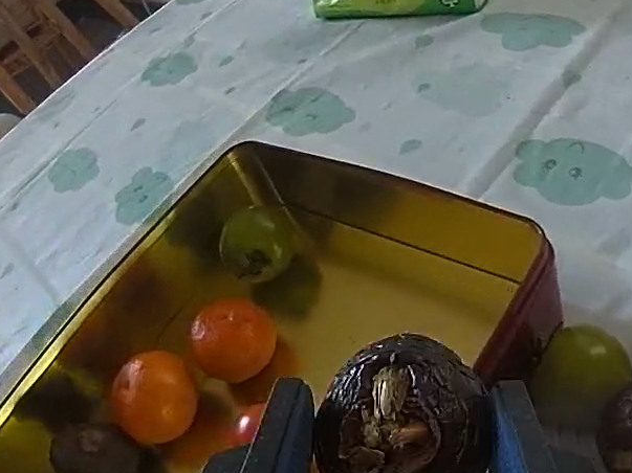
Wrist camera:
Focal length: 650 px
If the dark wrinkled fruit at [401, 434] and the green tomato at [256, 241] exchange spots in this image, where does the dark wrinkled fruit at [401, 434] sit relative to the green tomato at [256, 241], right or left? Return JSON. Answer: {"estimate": "left"}
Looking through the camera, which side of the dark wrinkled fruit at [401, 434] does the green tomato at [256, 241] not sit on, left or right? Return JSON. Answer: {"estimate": "right"}
